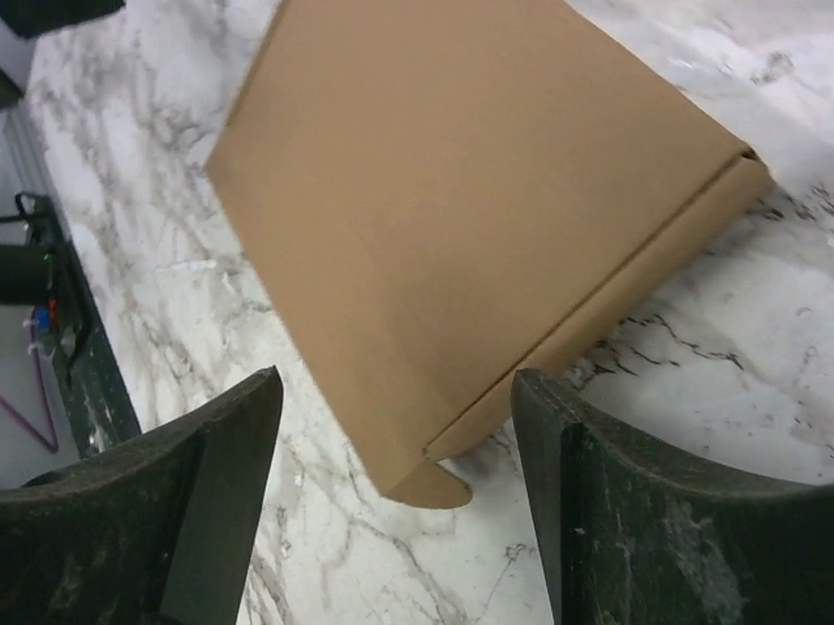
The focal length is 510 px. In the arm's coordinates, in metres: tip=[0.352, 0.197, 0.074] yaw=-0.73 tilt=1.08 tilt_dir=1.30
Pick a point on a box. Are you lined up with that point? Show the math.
Box: pixel (459, 182)
Where the gripper would land if lowered vertically: (454, 371)
Error right in the picture ≈ 0.003 m
Error up in the picture ≈ 0.063 m
Picture right, in the arm's axes = (cos(yaw), sin(yaw)) = (cos(-0.73), sin(-0.73)) = (0.745, -0.667)
Picture up, in the arm's axes = (-sin(yaw), cos(yaw)) = (0.667, 0.745)
Move = error right × picture right + error up × picture up = 0.003 × (0.745, -0.667) + 0.063 × (0.667, 0.745) = (0.044, 0.045) m
Target = tip + move = (0.352, 0.197) + (0.044, 0.045) = (0.396, 0.242) m
Distance to move = √(0.044² + 0.045²) = 0.063 m
Lined up (within 0.02 m)? 0.063 ≥ 0.02, so no
